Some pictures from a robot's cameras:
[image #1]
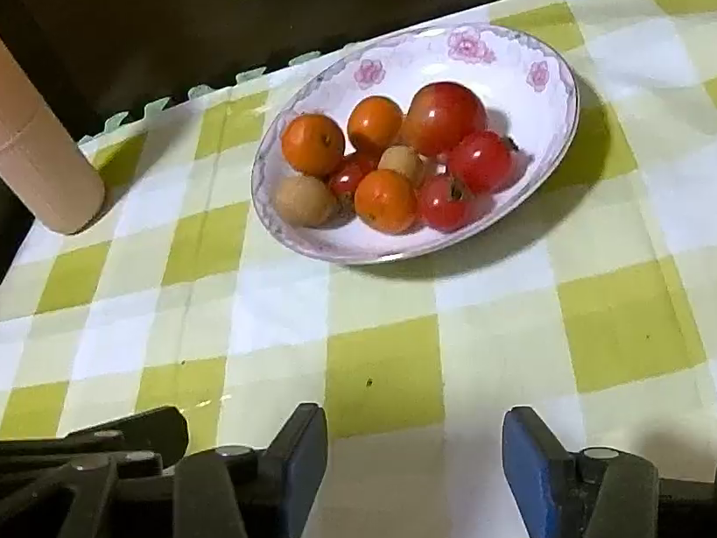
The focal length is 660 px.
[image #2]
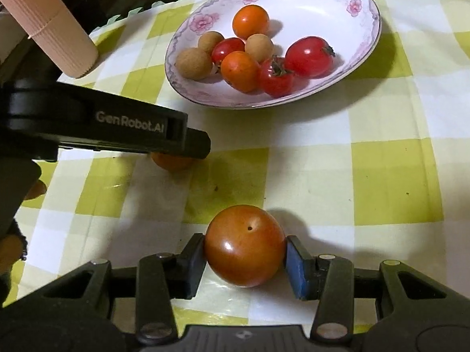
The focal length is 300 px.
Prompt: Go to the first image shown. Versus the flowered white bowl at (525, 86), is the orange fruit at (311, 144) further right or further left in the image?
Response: left

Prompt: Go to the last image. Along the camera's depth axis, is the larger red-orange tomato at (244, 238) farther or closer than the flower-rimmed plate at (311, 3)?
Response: closer

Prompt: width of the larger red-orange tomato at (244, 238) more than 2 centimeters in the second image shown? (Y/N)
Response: Y

